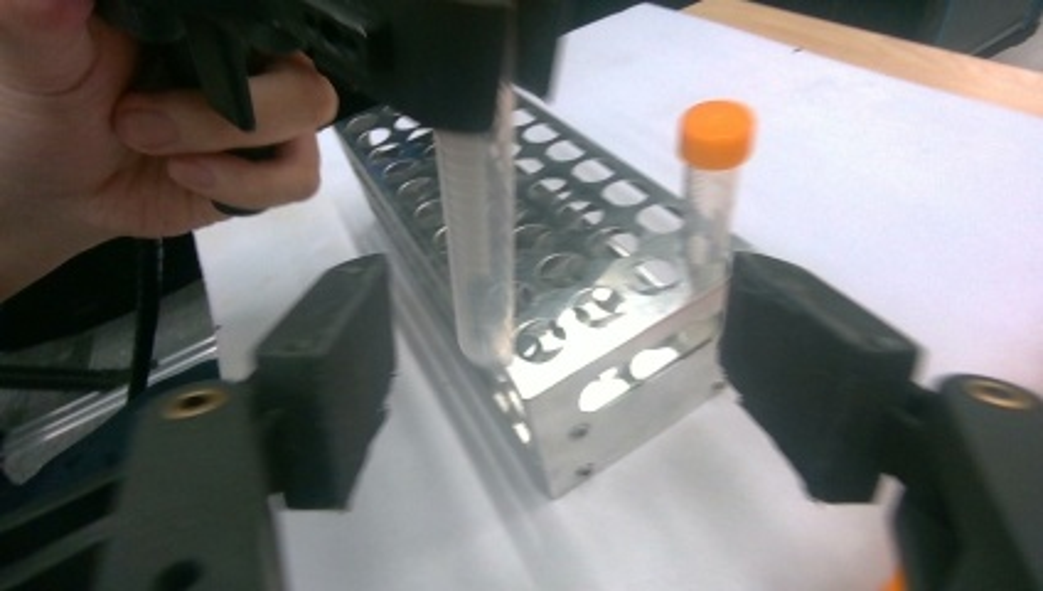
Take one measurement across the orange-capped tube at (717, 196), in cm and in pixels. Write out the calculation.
Real size ≈ 6.2 cm
Opposite edges: (717, 102), (717, 286)
Size in the image = 286 - 102 = 184 px
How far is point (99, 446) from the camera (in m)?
0.32
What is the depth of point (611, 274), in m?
0.19
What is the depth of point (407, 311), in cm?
30.6
